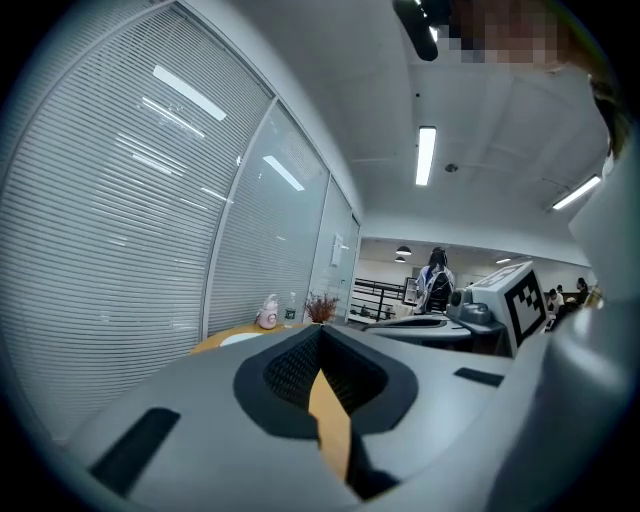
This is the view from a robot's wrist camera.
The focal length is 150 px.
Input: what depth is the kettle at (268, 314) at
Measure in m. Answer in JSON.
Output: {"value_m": 0.80}
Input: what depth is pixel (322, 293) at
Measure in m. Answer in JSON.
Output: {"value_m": 1.95}
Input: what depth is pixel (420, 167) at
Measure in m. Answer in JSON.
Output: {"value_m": 1.77}
